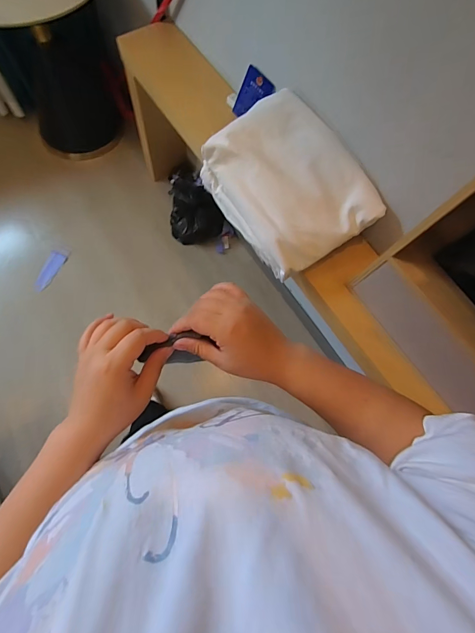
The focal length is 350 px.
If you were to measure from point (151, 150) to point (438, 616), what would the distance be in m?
1.663

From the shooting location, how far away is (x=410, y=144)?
685 millimetres

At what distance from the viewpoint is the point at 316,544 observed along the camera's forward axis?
0.225 meters

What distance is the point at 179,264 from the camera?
1595mm

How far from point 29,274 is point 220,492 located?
5.290 feet

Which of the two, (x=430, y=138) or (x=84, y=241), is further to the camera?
(x=84, y=241)

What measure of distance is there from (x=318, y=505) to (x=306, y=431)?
78 mm

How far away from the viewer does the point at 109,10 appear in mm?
1202

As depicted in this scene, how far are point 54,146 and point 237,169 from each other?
1.348m

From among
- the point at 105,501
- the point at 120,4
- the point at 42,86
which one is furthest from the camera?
the point at 42,86

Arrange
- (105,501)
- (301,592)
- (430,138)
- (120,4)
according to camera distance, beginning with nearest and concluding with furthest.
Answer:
(301,592)
(105,501)
(430,138)
(120,4)

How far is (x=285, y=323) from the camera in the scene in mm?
1640

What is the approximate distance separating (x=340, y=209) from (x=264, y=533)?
0.697 m

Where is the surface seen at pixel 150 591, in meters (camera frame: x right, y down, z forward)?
(-0.050, 0.150, 0.219)

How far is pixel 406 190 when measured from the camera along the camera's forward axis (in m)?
0.730

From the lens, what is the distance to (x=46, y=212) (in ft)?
5.361

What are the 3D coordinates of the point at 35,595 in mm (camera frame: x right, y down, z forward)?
(-121, 162, 229)

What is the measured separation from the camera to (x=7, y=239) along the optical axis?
1.585 m

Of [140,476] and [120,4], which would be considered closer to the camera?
[140,476]

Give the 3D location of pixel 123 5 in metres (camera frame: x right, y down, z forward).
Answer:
(-0.457, -1.241, 1.183)

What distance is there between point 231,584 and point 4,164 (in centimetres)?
220.2

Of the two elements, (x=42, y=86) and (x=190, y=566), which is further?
(x=42, y=86)

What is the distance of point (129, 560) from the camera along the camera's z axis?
0.751ft
